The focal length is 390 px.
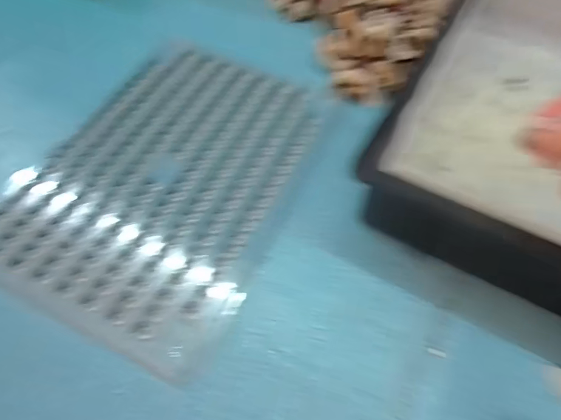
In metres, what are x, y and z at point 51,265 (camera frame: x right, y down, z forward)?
(-0.218, 0.052, 0.362)

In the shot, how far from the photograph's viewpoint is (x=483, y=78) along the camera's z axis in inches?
20.87

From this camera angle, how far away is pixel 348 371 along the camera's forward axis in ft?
1.060

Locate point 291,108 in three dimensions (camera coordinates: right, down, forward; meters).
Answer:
(0.013, -0.125, 0.499)

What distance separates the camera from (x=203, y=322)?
338 millimetres

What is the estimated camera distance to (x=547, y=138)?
0.894 feet

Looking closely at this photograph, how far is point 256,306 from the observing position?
35.3cm

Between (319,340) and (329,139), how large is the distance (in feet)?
0.769

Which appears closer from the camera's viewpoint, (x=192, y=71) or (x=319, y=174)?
(x=319, y=174)

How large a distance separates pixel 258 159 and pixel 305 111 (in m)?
0.100

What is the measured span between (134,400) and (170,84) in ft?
1.216

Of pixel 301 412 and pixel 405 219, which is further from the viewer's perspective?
pixel 405 219

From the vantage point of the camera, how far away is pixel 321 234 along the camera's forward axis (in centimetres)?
39.4

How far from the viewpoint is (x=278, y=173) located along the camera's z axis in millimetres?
437

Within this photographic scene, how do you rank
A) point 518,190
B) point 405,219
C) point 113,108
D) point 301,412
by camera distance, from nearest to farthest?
point 301,412 < point 405,219 < point 518,190 < point 113,108

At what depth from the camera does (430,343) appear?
0.336 meters

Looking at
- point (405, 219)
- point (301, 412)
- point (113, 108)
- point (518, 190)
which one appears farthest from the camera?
point (113, 108)

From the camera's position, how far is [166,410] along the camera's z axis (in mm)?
300

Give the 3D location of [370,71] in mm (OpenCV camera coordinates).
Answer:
(112, -173, 510)

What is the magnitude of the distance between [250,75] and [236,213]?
215 millimetres

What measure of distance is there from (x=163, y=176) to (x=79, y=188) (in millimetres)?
91

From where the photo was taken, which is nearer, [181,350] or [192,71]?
[181,350]

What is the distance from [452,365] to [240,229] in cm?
22.5
